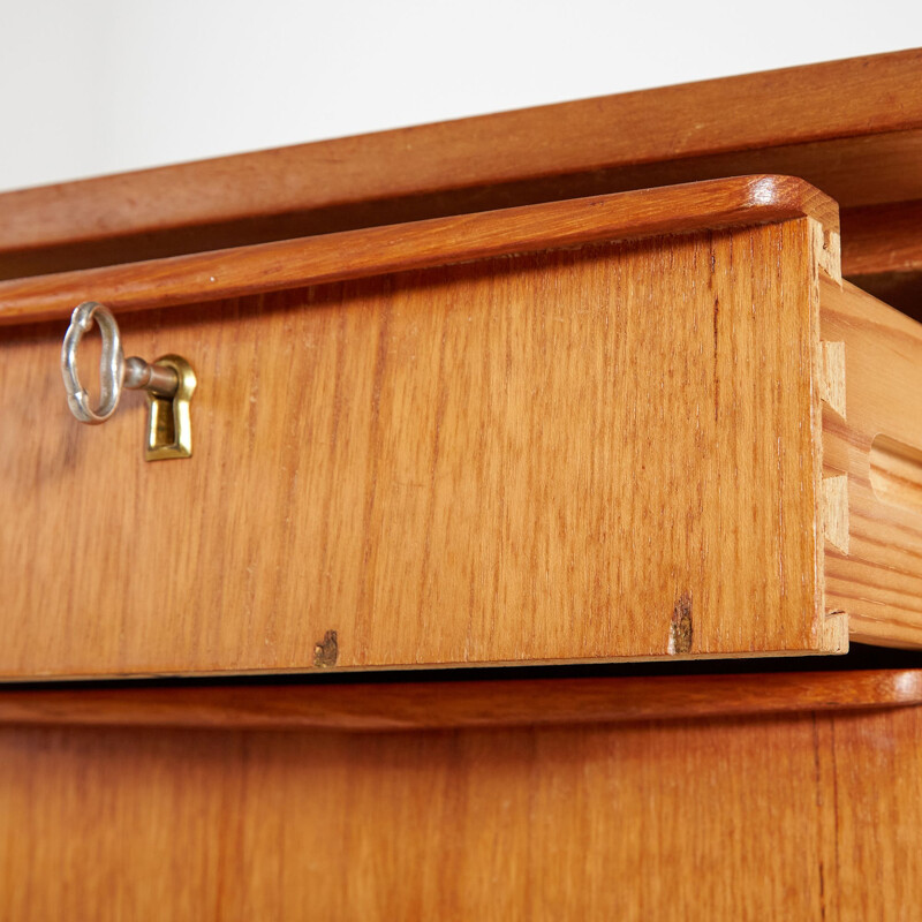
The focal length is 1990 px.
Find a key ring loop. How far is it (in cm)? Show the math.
Position in the image: (105, 363)
Endpoints: (92, 301), (95, 424)
Size in the image = √((95 − 92)² + (424 − 301)²) = 123 px
Actual size ≈ 2.6 cm
Distance = focal length × actual size / size in the image = 1990 × 2.6 / 123 = 42.1 cm
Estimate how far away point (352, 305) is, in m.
0.424
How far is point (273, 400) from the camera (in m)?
0.429
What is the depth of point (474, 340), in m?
0.409
